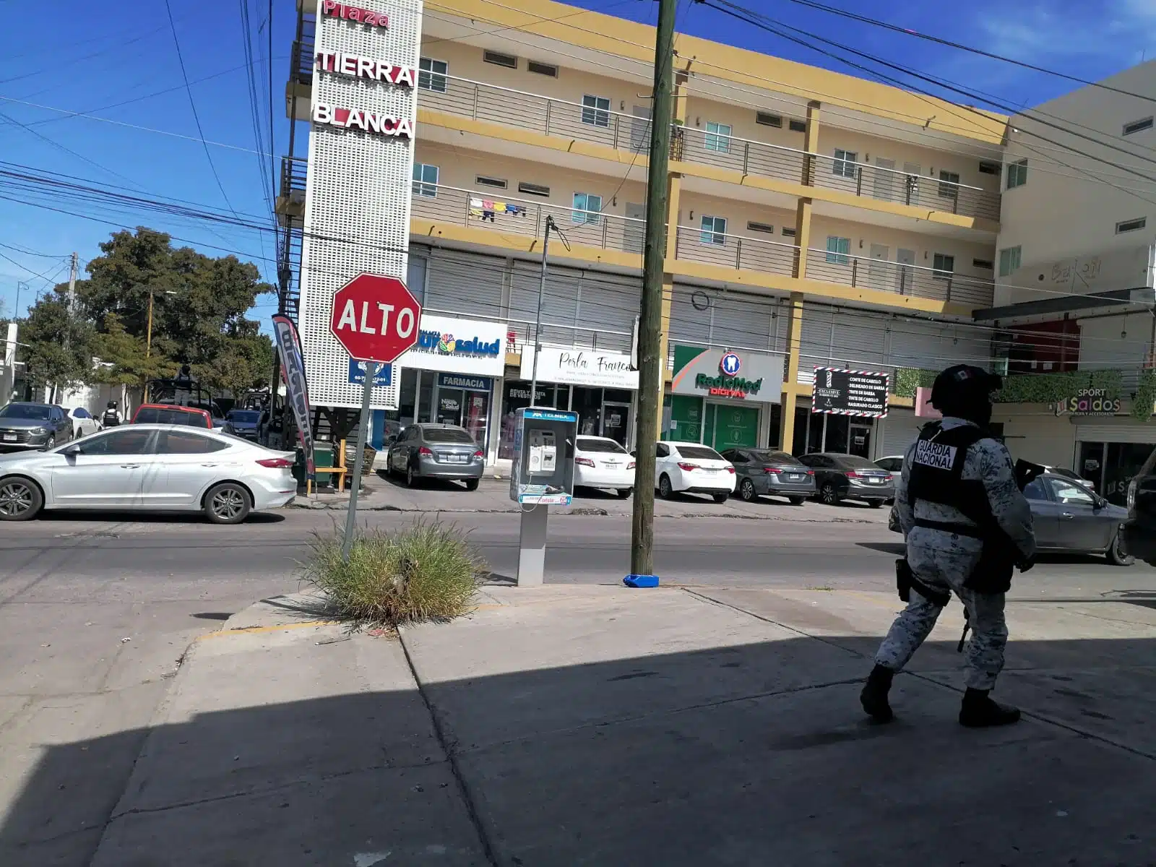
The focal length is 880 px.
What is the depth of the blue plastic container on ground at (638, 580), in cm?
921.9
